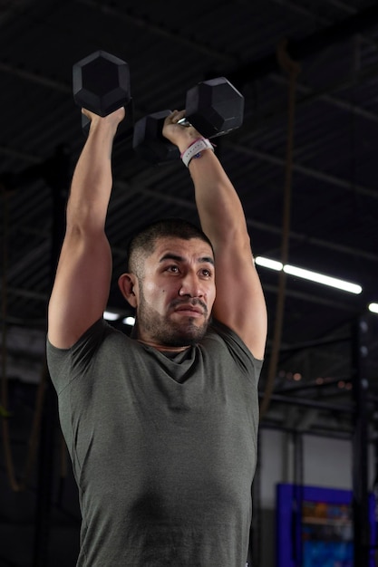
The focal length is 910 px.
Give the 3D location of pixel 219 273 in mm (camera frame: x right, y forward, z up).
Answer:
(58, 1721, 18)

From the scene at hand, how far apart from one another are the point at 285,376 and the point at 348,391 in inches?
38.7

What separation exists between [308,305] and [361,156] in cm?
295

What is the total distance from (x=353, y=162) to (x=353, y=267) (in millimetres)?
1453

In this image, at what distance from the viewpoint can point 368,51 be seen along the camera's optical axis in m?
6.27

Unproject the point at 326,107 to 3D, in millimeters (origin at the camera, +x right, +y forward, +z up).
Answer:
(1046, 6887, 1338)

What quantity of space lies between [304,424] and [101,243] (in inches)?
434

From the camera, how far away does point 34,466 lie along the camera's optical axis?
10227mm

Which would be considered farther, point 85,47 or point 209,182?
point 85,47

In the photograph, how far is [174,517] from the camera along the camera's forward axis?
141 centimetres

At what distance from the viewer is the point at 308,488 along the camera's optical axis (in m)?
11.7

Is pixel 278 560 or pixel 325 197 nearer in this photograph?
pixel 325 197

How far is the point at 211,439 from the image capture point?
1476 millimetres

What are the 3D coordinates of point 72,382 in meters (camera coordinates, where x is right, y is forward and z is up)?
(-0.20, 1.54, -0.17)

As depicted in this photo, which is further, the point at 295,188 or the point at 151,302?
the point at 295,188

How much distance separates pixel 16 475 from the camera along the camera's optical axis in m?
9.86

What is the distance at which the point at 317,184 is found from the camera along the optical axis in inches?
311

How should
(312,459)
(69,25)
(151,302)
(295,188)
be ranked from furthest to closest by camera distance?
(312,459)
(295,188)
(69,25)
(151,302)

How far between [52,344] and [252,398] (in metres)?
0.37

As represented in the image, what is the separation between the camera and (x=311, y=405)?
546 centimetres

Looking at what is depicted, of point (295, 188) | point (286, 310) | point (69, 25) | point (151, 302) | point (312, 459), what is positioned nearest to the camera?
point (151, 302)

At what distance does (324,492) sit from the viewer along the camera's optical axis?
11.8 metres

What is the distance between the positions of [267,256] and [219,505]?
6945 mm
